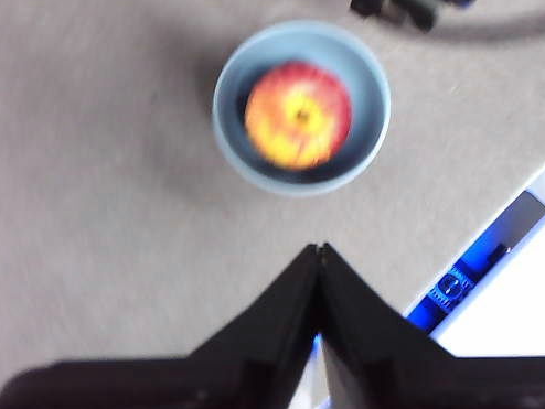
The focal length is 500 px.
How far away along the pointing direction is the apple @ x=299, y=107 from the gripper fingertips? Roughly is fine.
22 cm

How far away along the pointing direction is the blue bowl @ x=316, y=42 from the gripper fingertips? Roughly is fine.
26 cm

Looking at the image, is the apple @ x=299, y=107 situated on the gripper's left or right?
left

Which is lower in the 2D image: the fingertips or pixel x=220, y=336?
pixel x=220, y=336

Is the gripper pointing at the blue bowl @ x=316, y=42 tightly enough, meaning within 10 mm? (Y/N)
N

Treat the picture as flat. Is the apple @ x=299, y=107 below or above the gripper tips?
above

